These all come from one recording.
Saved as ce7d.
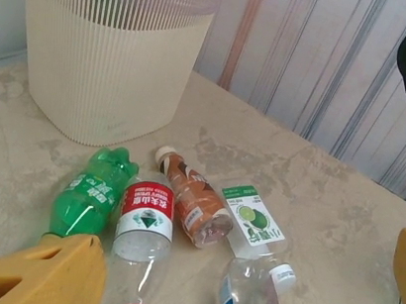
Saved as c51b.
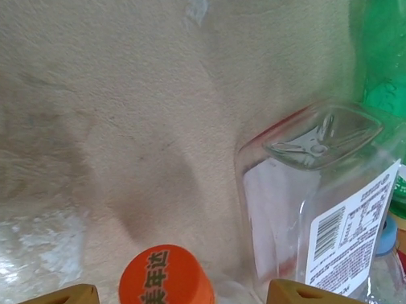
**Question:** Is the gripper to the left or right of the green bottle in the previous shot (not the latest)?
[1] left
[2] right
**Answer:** 2

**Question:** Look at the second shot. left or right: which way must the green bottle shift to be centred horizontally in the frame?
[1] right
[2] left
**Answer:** 2

